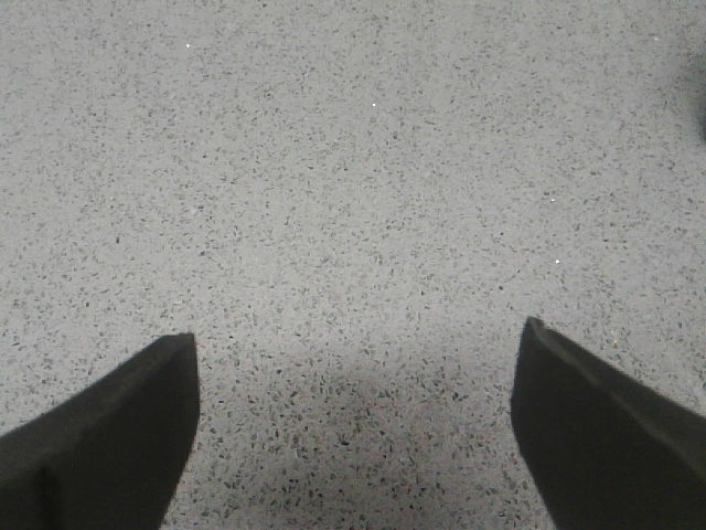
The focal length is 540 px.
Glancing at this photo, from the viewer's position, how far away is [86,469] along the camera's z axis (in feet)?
0.24

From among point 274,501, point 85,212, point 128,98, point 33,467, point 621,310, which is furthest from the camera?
point 128,98

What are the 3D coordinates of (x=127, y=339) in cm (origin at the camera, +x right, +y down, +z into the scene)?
(-11.4, 5.0, 27.5)

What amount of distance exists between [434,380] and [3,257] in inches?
9.43

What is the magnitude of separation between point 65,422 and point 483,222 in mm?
255

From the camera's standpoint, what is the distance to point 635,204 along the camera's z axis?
12.03 inches

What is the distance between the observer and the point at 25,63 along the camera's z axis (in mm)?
364

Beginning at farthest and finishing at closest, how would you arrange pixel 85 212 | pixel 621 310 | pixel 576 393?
pixel 85 212 > pixel 621 310 > pixel 576 393

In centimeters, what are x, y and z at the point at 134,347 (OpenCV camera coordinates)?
(-11.0, 5.3, 27.3)

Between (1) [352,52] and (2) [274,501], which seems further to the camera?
(1) [352,52]

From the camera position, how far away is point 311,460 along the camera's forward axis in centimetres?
24.7

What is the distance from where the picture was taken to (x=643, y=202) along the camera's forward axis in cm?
30.6

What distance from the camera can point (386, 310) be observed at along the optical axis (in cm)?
27.9

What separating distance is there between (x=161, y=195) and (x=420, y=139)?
15.7cm

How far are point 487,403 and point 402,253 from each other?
8.7cm

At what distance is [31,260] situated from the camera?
0.30 metres

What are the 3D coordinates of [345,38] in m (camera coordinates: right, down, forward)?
(-0.006, -0.138, 0.370)

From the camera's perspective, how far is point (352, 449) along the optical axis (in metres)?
0.25

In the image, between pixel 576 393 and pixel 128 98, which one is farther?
pixel 128 98

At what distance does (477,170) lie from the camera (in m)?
0.32

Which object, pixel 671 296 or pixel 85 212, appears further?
pixel 85 212

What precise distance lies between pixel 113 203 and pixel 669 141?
0.33 meters

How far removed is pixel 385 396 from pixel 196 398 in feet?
0.53
